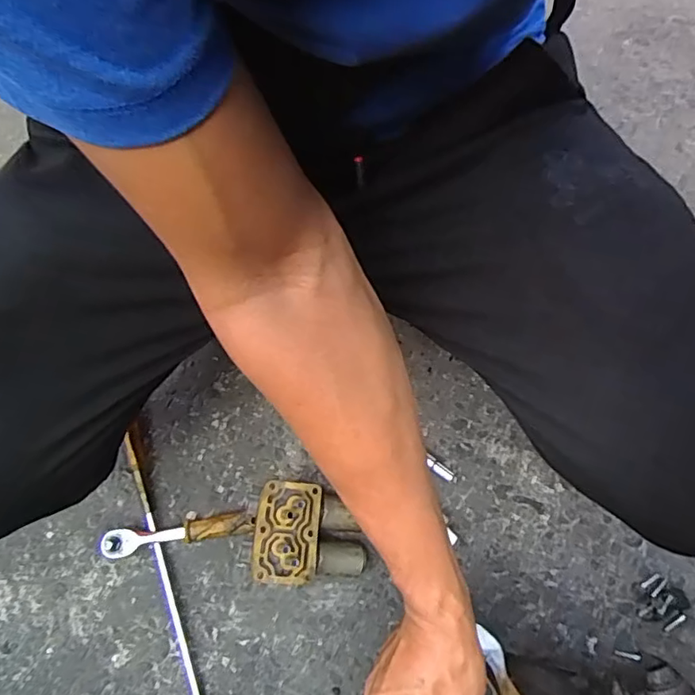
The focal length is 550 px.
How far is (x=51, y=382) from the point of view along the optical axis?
38.3cm

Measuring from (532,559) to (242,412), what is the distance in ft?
1.23

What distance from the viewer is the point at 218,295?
287 mm

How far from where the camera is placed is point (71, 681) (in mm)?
590

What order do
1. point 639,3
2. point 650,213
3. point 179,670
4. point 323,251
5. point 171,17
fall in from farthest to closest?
point 639,3
point 179,670
point 650,213
point 323,251
point 171,17

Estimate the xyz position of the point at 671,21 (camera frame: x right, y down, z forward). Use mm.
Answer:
(470, -473, 795)

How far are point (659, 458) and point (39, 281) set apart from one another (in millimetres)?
417

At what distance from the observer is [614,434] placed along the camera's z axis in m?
0.36

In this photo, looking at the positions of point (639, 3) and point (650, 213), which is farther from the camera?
point (639, 3)

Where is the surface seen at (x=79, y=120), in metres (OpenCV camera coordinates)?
(-0.102, -0.086, 0.209)

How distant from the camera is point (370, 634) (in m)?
0.59

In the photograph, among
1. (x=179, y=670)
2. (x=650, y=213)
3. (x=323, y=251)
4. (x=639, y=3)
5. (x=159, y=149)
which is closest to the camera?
(x=159, y=149)

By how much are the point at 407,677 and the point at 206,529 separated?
313 millimetres

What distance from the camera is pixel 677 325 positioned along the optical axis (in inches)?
14.18

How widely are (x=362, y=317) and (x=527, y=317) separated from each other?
0.13 m

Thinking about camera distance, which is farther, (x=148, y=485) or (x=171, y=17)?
(x=148, y=485)

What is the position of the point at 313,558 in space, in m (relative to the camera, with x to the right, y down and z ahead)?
(-0.035, 0.217, 0.566)

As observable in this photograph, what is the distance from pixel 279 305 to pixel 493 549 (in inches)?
17.75

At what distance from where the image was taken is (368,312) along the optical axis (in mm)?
321

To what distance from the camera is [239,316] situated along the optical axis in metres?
0.29

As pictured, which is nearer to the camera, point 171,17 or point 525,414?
point 171,17

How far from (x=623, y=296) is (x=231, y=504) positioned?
1.567 feet

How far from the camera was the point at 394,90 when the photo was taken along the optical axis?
1.244 ft
